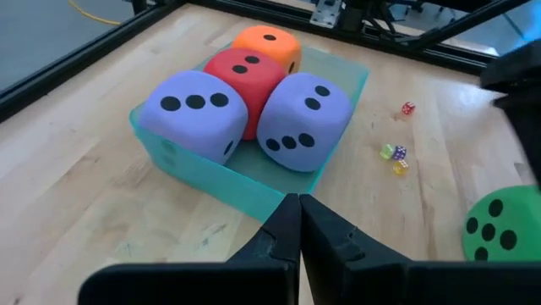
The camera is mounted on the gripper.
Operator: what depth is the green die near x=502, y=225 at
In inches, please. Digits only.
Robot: 9.2
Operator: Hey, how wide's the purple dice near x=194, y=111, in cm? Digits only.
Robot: 8.9
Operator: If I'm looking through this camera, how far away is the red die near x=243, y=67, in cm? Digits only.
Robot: 28.1
